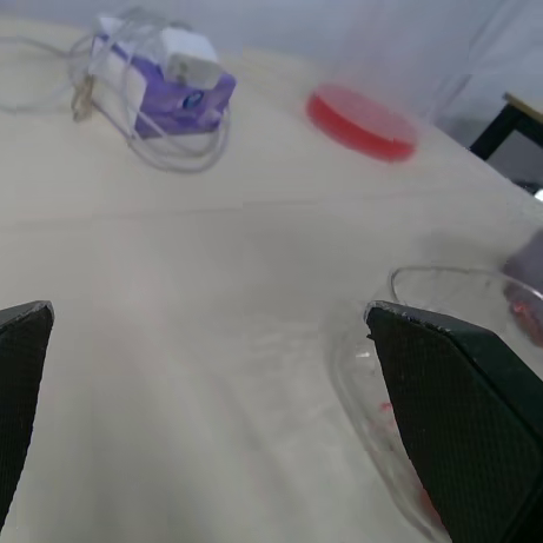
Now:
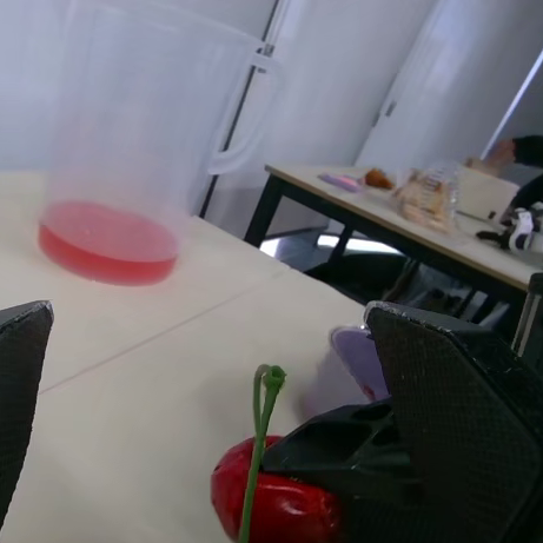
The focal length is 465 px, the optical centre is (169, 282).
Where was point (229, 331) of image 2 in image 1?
[450, 207]
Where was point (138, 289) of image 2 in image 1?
[379, 162]
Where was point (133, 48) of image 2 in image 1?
out of view
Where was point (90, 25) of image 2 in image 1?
out of view
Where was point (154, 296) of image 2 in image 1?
[392, 170]
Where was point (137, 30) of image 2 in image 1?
out of view
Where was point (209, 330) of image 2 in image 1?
[434, 202]
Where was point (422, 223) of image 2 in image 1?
out of view
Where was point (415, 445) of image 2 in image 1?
on the gripper
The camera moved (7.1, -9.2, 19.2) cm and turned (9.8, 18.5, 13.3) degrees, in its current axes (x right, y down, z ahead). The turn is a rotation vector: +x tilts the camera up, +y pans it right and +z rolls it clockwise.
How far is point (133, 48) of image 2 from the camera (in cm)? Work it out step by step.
In image 1: out of view, so can't triangulate
Depth by eye: about 40.0 cm
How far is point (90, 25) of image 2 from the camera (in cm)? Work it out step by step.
In image 1: out of view, so can't triangulate
Depth by eye: about 40.2 cm
